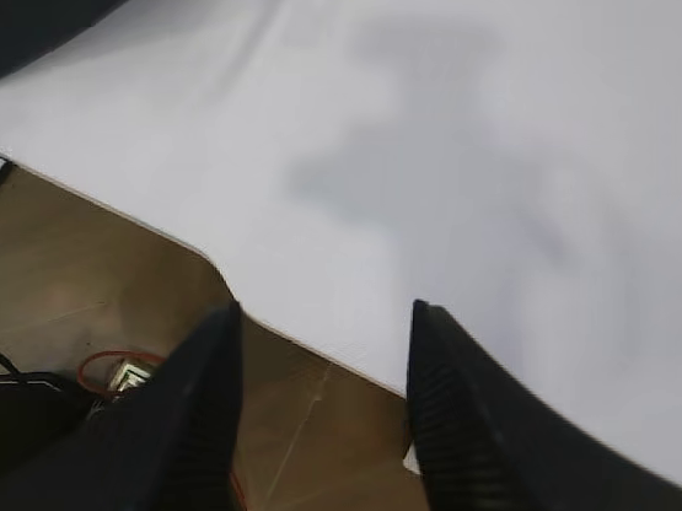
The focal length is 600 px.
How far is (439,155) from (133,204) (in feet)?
0.72

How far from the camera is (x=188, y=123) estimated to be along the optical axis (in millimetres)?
432

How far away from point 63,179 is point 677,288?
1.406 ft

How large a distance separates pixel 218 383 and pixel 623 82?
0.46 meters

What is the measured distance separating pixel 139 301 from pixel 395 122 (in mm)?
870

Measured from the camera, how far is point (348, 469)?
1.15 m

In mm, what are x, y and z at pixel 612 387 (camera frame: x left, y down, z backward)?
(-174, 84, -399)

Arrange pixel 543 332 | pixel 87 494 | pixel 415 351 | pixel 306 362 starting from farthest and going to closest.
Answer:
pixel 306 362, pixel 543 332, pixel 415 351, pixel 87 494

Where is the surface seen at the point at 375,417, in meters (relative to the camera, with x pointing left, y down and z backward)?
(-0.065, 0.307, -1.174)

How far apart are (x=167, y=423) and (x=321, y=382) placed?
1.13 m

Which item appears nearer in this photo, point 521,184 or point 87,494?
point 87,494

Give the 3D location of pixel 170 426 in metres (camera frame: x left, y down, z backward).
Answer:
(0.022, 0.022, -0.078)

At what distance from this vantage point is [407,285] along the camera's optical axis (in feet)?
1.34

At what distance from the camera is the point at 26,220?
1.20 meters

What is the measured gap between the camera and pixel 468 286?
412mm

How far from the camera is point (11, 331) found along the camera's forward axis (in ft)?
3.75

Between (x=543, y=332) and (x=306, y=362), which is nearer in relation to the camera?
(x=543, y=332)

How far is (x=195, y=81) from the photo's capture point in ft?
1.45

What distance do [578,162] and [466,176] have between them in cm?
8.4

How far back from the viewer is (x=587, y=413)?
0.39 meters

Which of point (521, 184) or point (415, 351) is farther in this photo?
point (521, 184)

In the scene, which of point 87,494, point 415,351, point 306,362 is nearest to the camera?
point 87,494

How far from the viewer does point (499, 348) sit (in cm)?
40.1
